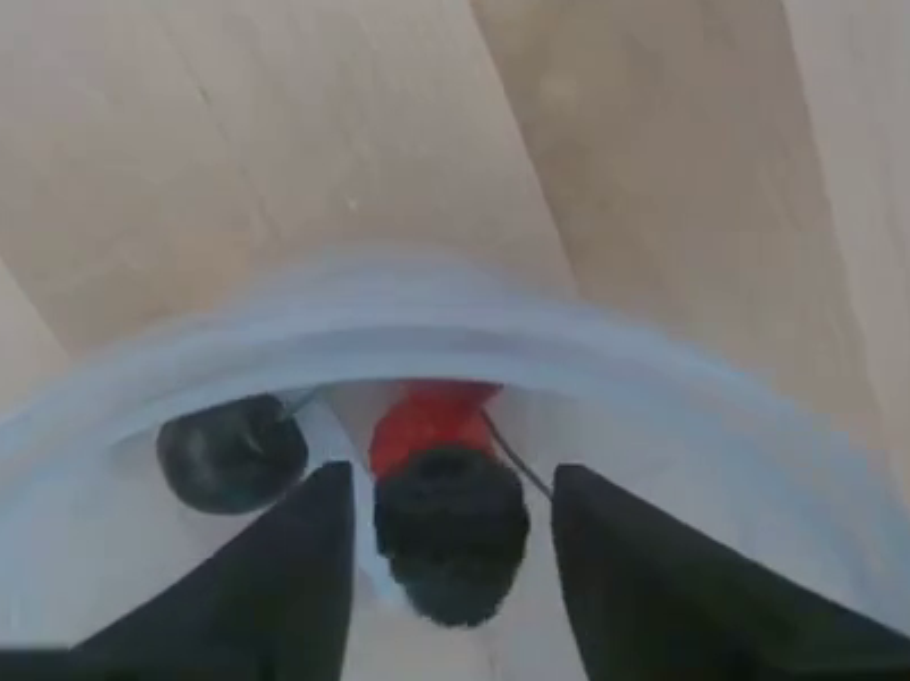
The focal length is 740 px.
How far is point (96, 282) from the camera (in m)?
0.134
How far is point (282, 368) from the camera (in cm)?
12.9
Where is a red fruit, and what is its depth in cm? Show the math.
Pixel: (436, 423)
Edge pixels: (373, 431), (486, 431)
Size in the image = 486 − 373 = 113 px
Actual size ≈ 2.1 cm
Distance = focal length × actual size / size in the image = 740 × 2.1 / 113 = 13.8 cm
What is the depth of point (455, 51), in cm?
12.2
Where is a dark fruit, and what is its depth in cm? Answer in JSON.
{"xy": [448, 534], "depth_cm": 10.6}
